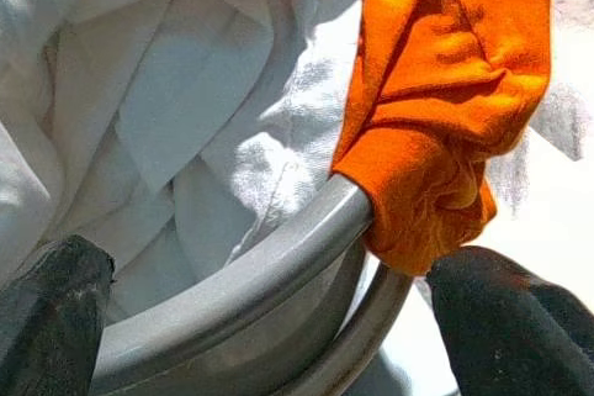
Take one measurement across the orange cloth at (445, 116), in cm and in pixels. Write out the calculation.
Physical span ≈ 5.1 cm
Edges: (348, 100), (524, 129)
Span in pixels = √((524 - 348)² + (129 - 100)²) = 178 px
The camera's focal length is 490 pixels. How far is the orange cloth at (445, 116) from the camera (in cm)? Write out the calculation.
Distance = focal length · physical span / span in pixels = 490 · 5.1 / 178 = 14.0 cm
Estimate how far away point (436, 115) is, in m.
0.137
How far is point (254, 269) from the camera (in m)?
0.128
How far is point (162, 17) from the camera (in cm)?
15.4
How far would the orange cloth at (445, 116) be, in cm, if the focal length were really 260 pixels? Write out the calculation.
Distance = focal length · physical span / span in pixels = 260 · 5.1 / 178 = 7.4 cm
